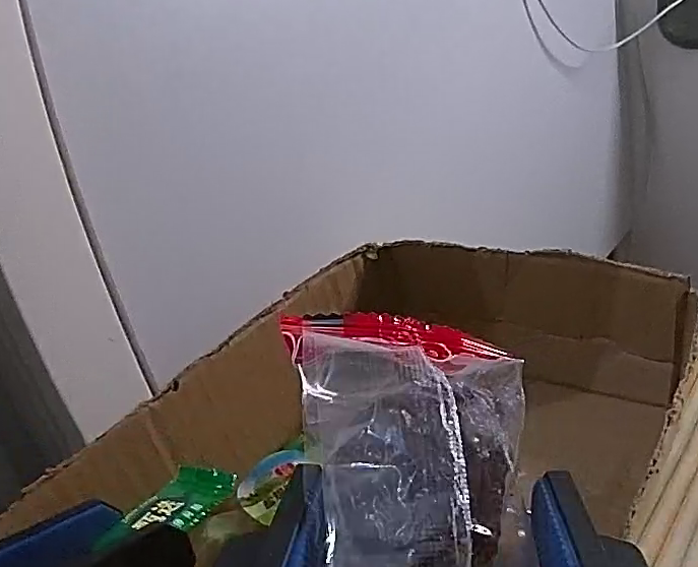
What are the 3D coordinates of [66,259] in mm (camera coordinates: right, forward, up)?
(-106, 218, 10)

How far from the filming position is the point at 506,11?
43.3cm

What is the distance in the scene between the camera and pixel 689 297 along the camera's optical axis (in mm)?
214

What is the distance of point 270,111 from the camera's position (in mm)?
290

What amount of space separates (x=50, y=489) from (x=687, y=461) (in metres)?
0.241

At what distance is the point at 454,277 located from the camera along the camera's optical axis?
294mm

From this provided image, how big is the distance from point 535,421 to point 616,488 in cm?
5.2

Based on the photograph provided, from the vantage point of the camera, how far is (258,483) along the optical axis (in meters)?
0.233

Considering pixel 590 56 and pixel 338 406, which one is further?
pixel 590 56

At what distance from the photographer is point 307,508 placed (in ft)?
0.315

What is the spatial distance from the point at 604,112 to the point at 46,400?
0.583 metres

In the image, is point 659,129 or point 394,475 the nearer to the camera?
point 394,475

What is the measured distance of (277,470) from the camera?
234 millimetres

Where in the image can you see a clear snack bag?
[410, 485]

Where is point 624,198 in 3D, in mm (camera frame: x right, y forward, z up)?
(318, 677, 103)

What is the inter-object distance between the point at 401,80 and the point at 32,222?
0.765 feet

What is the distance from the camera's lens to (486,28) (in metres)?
0.418

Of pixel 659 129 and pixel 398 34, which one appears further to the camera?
pixel 659 129
